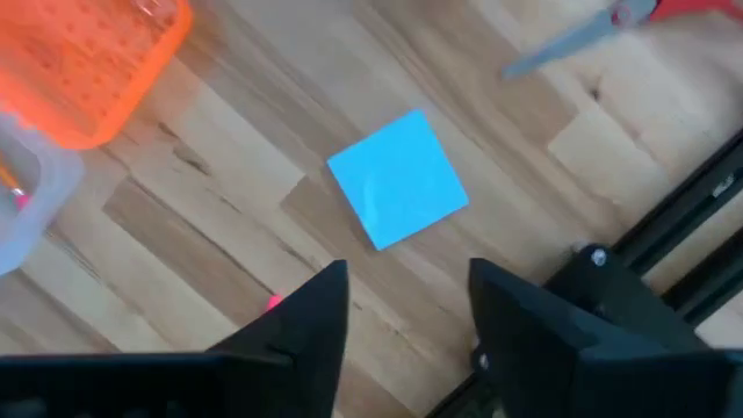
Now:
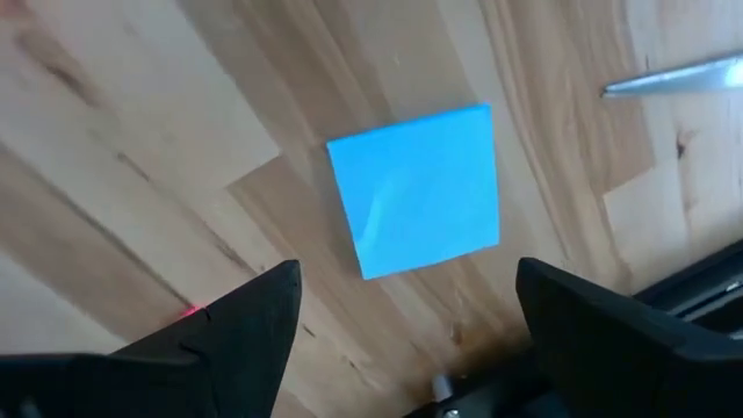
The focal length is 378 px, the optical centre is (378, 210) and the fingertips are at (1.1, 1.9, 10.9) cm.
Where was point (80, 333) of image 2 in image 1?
[215, 325]
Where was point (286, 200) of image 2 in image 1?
[314, 205]
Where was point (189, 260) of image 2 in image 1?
[267, 260]
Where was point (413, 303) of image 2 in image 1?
[422, 265]
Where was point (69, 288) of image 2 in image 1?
[208, 292]
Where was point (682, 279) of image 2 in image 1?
[672, 197]
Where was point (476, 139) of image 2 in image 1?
[419, 132]
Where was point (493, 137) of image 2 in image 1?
[432, 128]
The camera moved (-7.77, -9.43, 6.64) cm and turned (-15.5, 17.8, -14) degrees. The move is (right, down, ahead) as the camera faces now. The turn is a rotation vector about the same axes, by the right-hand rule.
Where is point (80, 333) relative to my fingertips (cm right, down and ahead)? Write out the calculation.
In image 1: (215, 325)
Lens distortion: small
Corrected for the turn = (215, 325) rotated by (15.5, -17.8, 14) degrees = (42, 167)
Shift in y = 167 - 333 = -166 px
Pixels from centre = 167 - 210 = -43 px
Depth = (focal length × move down - pixels from centre × move ahead) / shift = (378 × (-9.43) - (-43) × 6.64) / (-166) = (-3564.54 - (-285.52)) / (-166) = -3279.02 / (-166) = 19.8 cm
Right of the camera ≈ -15.9 cm
Down from the camera ≈ 6.5 cm
From the fingertips = (right, down, depth) - fingertips = (-15.9, 6.5, 19.8) - (1.1, 1.9, 10.9) = (-17.0, 4.6, 8.9) cm
Between the fingers? no
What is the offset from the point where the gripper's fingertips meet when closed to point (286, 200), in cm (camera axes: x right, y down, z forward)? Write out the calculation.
In image 1: (314, 205)
Lens distortion: small
Corrected for the turn = (314, 205) rotated by (15.5, -17.8, 14) degrees = (193, 59)
Shift in y = 59 - 200 = -141 px
Pixels from centre = 59 - 210 = -151 px
Depth = (focal length × move down - pixels from centre × move ahead) / shift = (378 × (-9.43) - (-151) × 6.64) / (-141) = (-3564.54 - (-1002.64)) / (-141) = -2561.9 / (-141) = 18.2 cm
Right of the camera = (x - centre x) × depth / focal length = (286 - 378) × 18.2 / 378 = -4.4 cm
Down from the camera = (y - centre y) × depth / focal length = (200 - 210) × 18.2 / 378 = -0.5 cm
From the fingertips = (right, down, depth) - fingertips = (-4.4, -0.5, 18.2) - (1.1, 1.9, 10.9) = (-5.5, -2.4, 7.3) cm
Between the fingers? no
